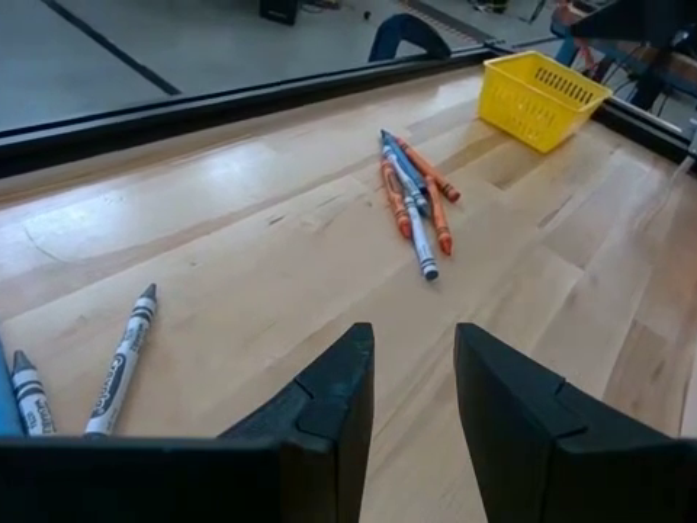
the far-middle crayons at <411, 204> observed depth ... 13 inches.
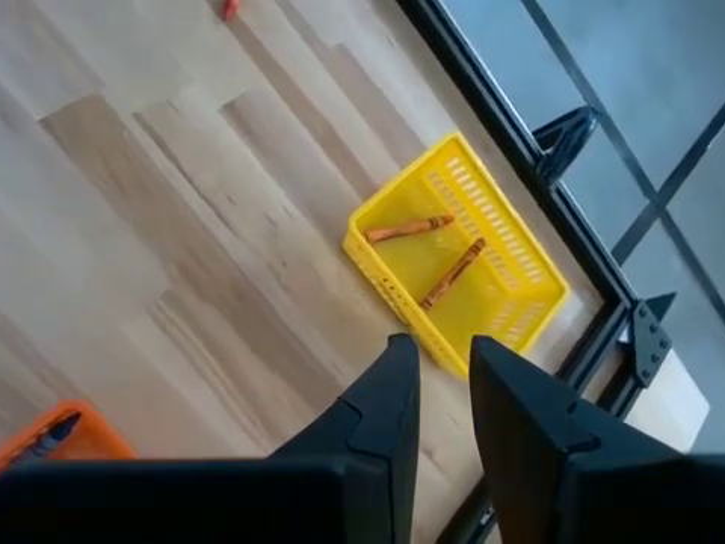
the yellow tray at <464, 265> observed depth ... 15 inches.
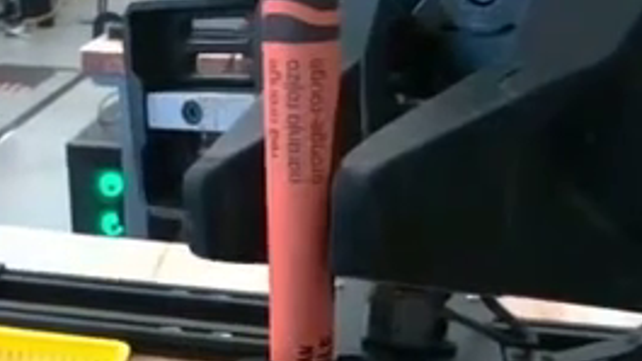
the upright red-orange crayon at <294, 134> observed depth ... 4 inches.
